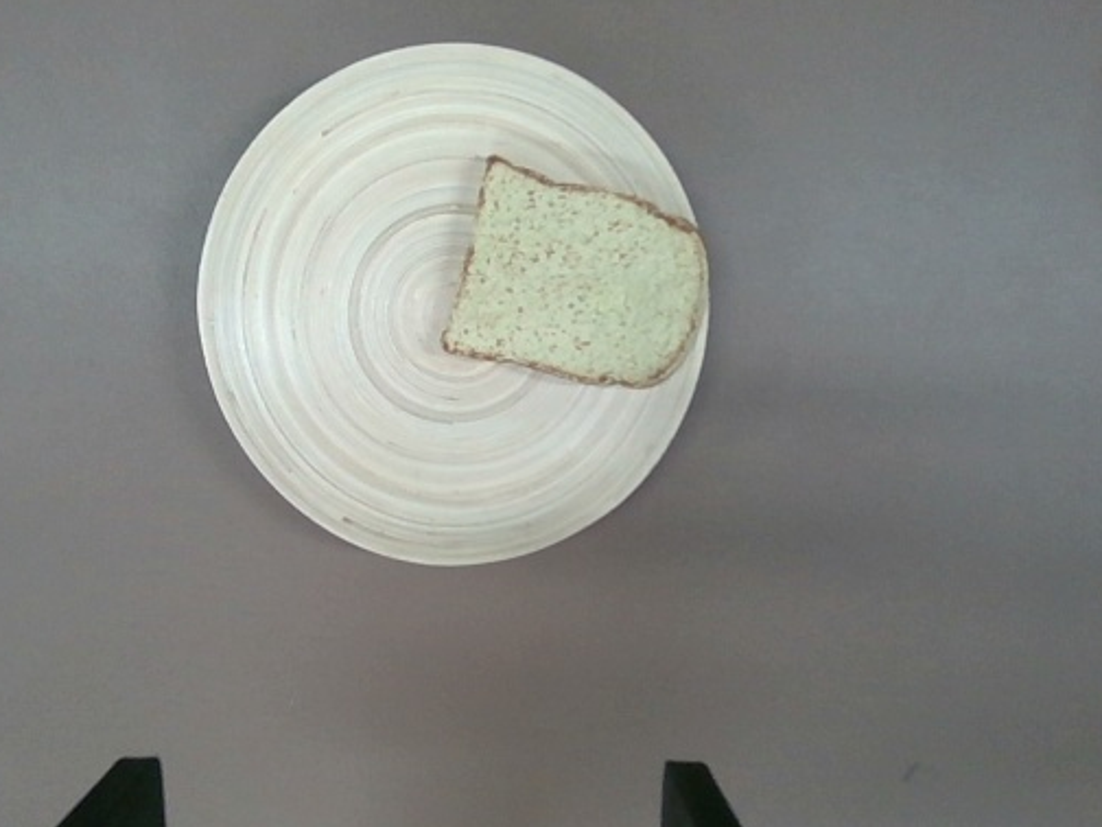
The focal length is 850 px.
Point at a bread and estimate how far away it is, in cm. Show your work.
Position in the image: (582, 285)
Endpoints: (468, 253), (705, 315)
Span in pixels = √((705 − 468)² + (315 − 253)²) = 245 px
Physical span ≈ 14.4 cm
Depth = focal length × physical span ÷ span in pixels = 850 × 14.4 ÷ 245 = 50.0 cm
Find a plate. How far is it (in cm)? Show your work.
Position in the image: (431, 458)
Endpoints: (418, 46), (480, 560)
Span in pixels = √((480 − 418)² + (560 − 46)²) = 518 px
Physical span ≈ 30.1 cm
Depth = focal length × physical span ÷ span in pixels = 850 × 30.1 ÷ 518 = 49.4 cm
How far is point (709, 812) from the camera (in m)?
0.129
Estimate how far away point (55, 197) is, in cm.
50.9
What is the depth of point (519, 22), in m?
0.507
